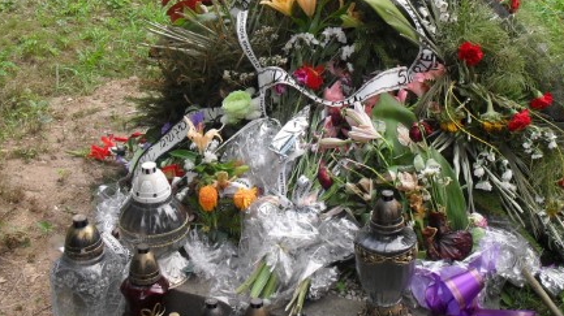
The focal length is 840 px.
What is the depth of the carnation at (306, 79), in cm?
245.0
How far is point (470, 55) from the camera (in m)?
2.747
